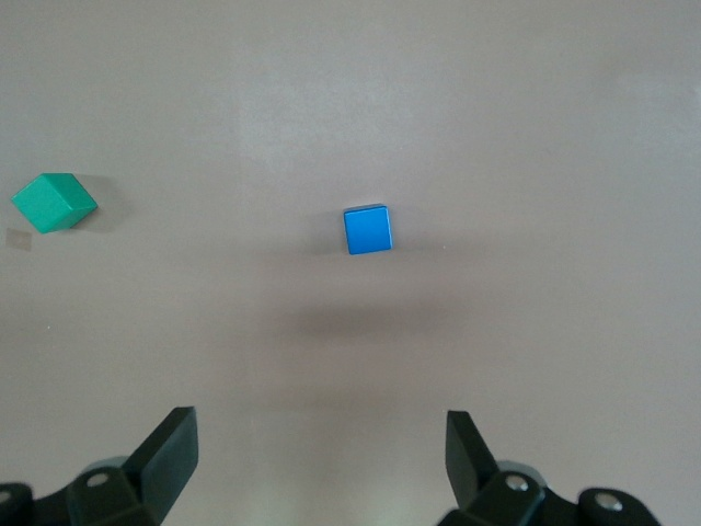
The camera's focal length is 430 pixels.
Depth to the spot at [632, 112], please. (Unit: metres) 0.503
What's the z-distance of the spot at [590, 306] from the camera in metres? 0.557
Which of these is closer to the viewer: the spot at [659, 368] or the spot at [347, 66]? spot at [347, 66]
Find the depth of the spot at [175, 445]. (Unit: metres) 0.132
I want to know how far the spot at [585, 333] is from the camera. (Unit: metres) 0.566
